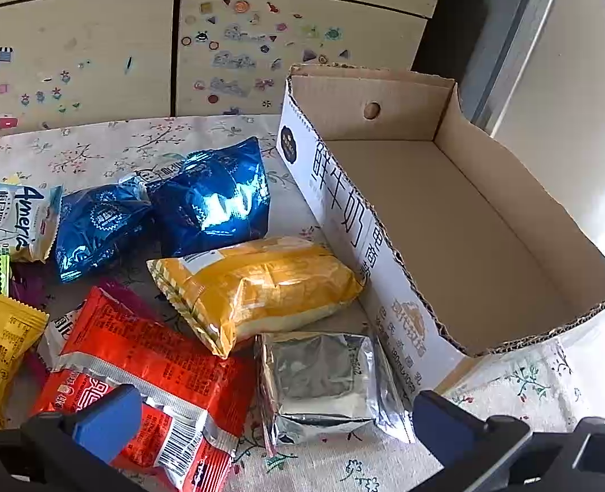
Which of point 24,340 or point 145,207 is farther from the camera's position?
point 145,207

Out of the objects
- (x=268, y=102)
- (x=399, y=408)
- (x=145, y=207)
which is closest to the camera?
(x=399, y=408)

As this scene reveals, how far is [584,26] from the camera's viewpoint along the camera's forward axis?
0.33 m

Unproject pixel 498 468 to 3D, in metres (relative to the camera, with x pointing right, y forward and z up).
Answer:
(0.038, 0.065, -0.041)

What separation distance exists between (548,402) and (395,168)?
25.5 centimetres

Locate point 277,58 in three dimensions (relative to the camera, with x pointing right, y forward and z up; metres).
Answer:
(-0.024, 0.416, 0.199)

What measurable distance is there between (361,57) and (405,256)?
9.64 inches

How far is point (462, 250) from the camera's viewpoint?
1.116 ft

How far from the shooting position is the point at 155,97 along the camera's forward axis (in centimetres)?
41.1

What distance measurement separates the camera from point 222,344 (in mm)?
190

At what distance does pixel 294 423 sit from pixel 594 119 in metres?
0.50

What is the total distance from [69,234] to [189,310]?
0.10 m

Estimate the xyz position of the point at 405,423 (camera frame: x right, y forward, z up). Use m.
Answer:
(0.062, 0.229, -0.103)

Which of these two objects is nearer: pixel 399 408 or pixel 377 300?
pixel 399 408

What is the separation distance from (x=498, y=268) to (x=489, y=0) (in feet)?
1.09

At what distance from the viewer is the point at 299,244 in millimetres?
264

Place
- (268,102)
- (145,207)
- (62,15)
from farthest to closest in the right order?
(268,102)
(62,15)
(145,207)

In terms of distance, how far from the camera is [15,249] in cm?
21.7

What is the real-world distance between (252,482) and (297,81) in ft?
1.03

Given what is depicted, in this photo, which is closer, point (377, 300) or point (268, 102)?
point (377, 300)

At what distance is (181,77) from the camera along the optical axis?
40.4cm

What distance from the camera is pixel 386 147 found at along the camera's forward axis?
0.43 m

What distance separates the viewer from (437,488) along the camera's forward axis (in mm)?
60
